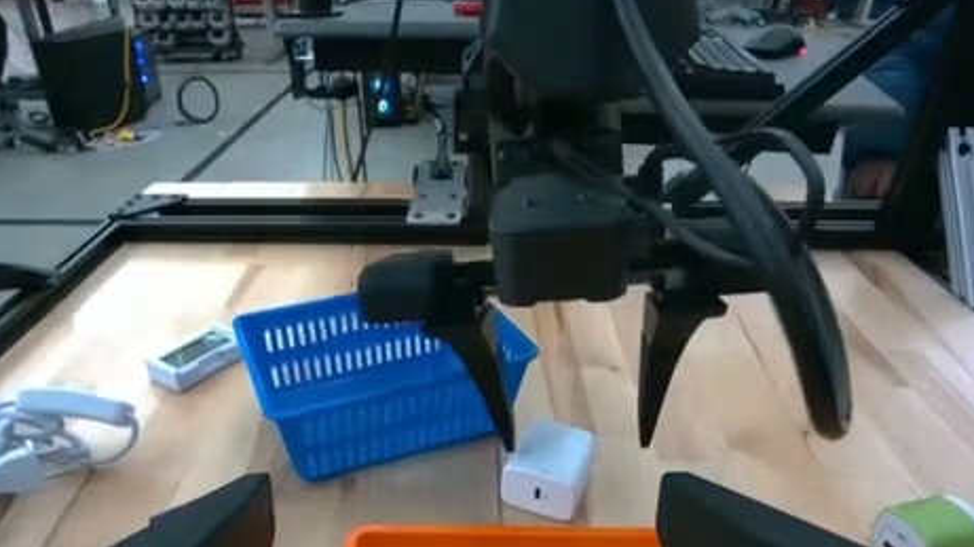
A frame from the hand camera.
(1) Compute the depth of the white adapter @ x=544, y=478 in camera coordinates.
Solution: approx. 33.9 centimeters
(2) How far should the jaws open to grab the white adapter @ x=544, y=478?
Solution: approx. 3.8 centimeters
